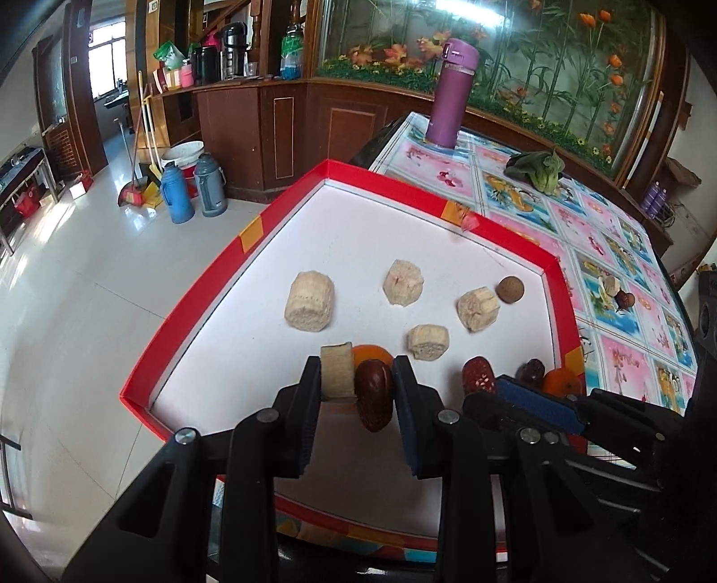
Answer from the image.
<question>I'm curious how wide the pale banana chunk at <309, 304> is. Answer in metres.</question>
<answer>0.025</answer>
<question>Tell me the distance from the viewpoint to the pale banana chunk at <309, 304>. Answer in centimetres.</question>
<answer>14.4</answer>
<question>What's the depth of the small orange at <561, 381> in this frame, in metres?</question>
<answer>0.135</answer>
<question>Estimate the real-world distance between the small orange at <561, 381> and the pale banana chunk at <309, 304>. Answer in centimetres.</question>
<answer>16.5</answer>
